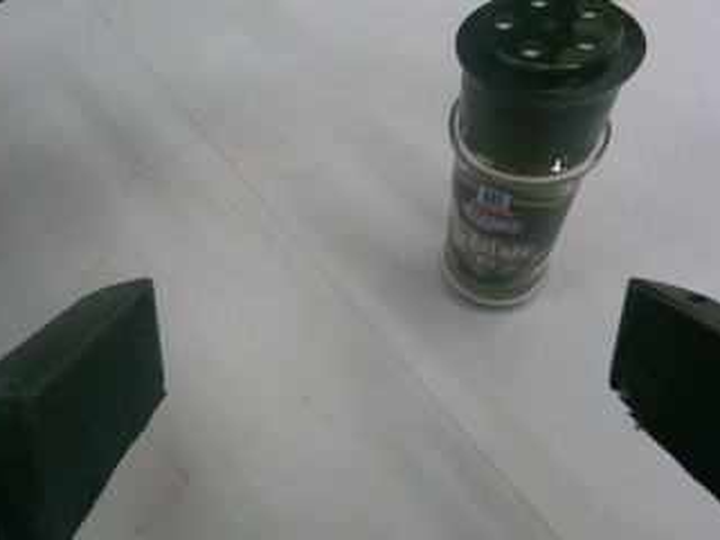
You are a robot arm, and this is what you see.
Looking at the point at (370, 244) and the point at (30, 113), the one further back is the point at (30, 113).
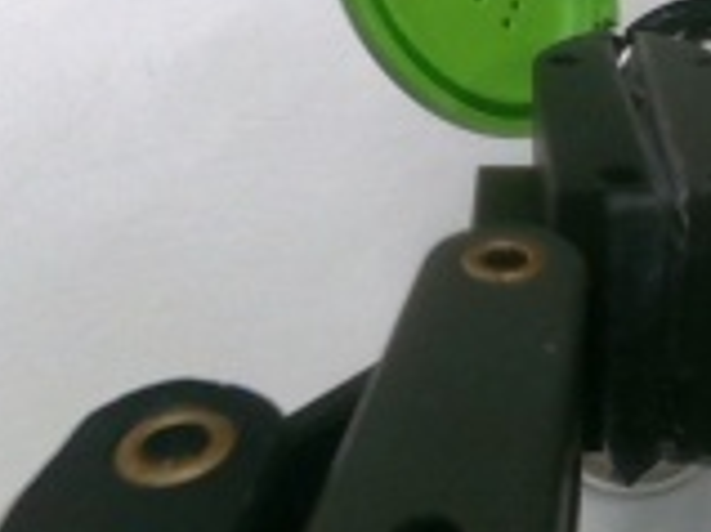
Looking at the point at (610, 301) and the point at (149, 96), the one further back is the point at (149, 96).
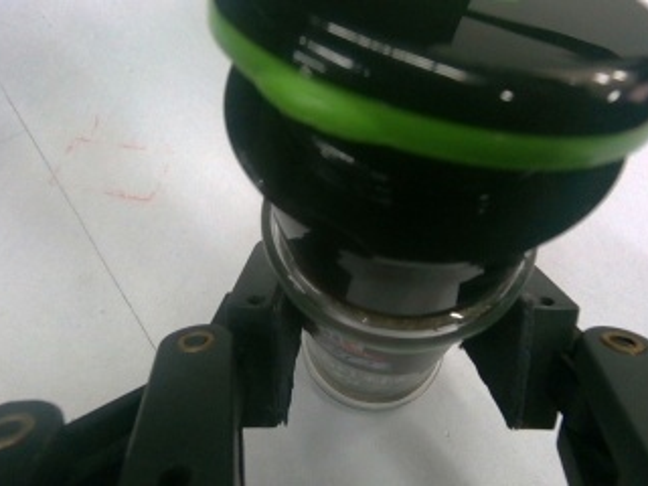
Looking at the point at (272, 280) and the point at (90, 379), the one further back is the point at (90, 379).
